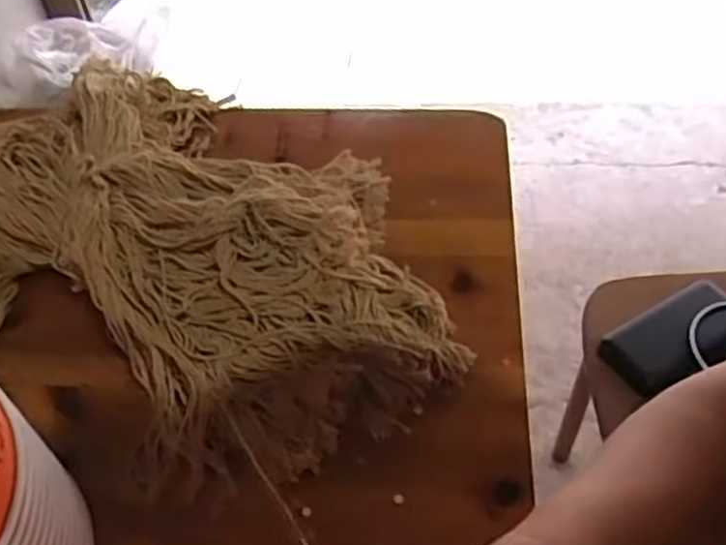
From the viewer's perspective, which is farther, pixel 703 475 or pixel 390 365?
pixel 390 365

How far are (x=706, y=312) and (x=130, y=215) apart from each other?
0.63 metres

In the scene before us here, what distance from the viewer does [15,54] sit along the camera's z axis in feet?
3.87

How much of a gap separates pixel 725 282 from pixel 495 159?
403mm

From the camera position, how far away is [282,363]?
16.38 inches

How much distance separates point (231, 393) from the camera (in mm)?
421

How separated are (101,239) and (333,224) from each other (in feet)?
0.47

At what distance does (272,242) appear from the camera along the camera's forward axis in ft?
1.42

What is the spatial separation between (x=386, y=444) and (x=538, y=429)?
0.83 metres

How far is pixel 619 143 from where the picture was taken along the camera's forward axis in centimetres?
162.1

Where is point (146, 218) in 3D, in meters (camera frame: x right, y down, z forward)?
(-0.135, -0.034, 0.445)

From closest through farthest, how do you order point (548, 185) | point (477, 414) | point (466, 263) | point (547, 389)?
1. point (477, 414)
2. point (466, 263)
3. point (547, 389)
4. point (548, 185)

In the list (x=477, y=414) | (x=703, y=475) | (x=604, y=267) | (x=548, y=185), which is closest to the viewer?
(x=703, y=475)

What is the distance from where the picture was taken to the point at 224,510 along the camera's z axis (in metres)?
0.39

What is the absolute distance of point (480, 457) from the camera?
1.360 feet

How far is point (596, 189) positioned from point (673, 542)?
4.045 feet

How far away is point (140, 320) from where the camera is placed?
1.408 feet

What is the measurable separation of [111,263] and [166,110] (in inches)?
7.88

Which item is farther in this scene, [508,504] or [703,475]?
[508,504]

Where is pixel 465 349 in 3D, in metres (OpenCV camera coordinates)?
(0.063, 0.048, 0.458)

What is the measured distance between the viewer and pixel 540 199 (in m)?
1.54

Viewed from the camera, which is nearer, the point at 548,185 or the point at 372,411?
the point at 372,411

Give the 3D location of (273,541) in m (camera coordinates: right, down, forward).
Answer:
(-0.048, 0.143, 0.383)
